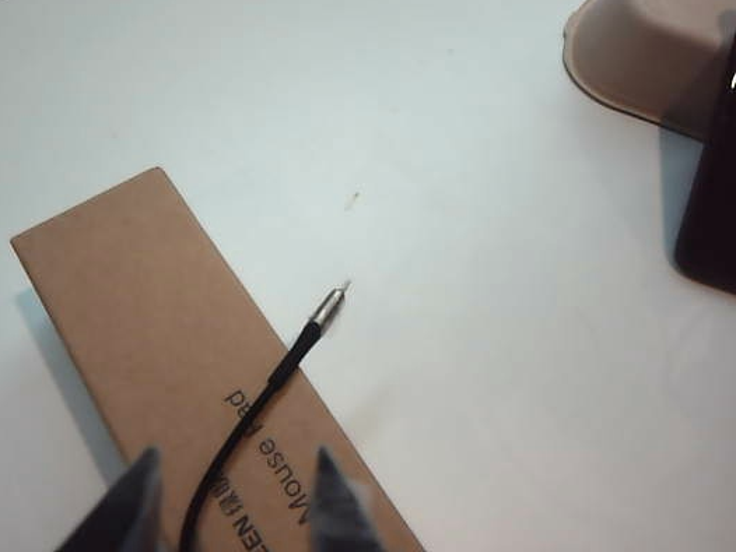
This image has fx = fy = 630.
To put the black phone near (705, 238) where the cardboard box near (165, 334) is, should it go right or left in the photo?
Left.
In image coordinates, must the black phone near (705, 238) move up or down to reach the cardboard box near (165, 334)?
Down.
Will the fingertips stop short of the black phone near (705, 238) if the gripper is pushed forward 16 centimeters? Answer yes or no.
Yes.
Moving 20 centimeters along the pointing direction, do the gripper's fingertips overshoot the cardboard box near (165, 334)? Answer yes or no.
Yes.
